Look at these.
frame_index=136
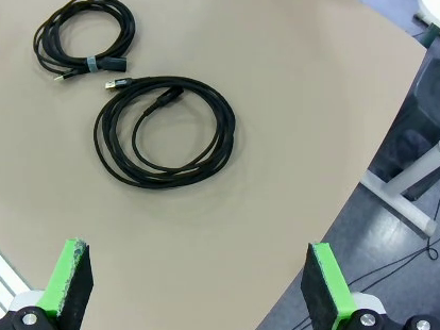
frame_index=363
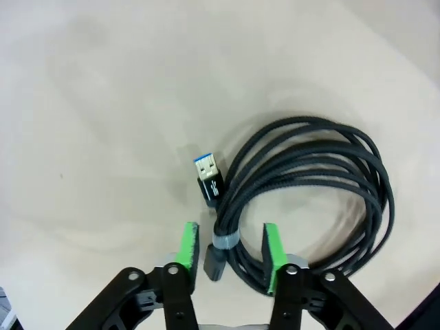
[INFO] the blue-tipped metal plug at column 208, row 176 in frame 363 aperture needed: 0.015 metres
